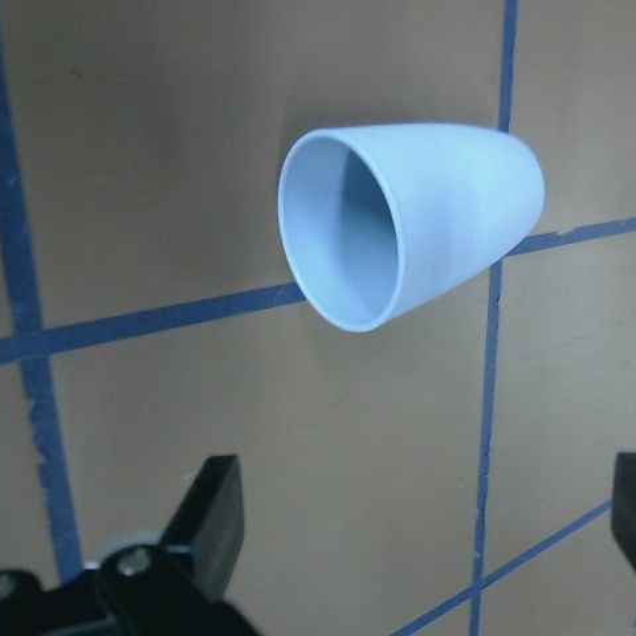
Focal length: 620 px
> Q: fingertip offset to the cup in gripper frame in inches?
left by 0.3 in, up by 2.4 in and forward by 3.1 in
